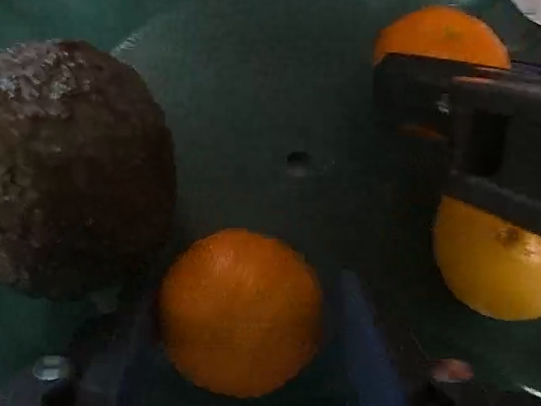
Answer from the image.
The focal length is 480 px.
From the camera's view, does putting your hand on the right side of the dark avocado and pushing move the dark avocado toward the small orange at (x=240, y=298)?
no
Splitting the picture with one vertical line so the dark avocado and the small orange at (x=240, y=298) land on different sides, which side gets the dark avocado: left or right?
left
